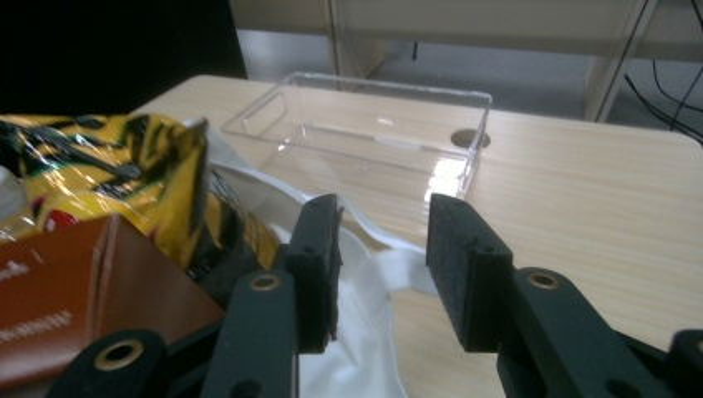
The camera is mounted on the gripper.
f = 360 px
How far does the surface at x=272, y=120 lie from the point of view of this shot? 53.9 cm
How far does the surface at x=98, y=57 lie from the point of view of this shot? 121.3 cm
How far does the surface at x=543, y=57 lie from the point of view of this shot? 212.5 cm
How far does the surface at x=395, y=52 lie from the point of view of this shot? 234.3 cm
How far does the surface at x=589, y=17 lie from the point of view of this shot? 127.6 cm
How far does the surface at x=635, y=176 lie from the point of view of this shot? 38.2 cm
